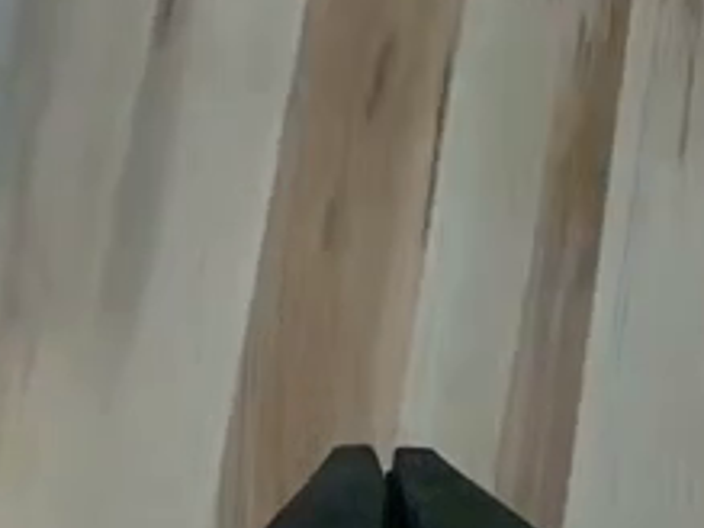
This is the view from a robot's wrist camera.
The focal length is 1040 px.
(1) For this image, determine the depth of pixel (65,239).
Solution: Around 29.1 centimeters
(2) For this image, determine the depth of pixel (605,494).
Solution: Around 25.7 centimeters
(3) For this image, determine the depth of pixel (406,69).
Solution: Around 29.0 centimeters
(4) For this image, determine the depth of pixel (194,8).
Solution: Around 30.3 centimeters
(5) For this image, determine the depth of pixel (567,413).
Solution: Around 26.3 centimeters
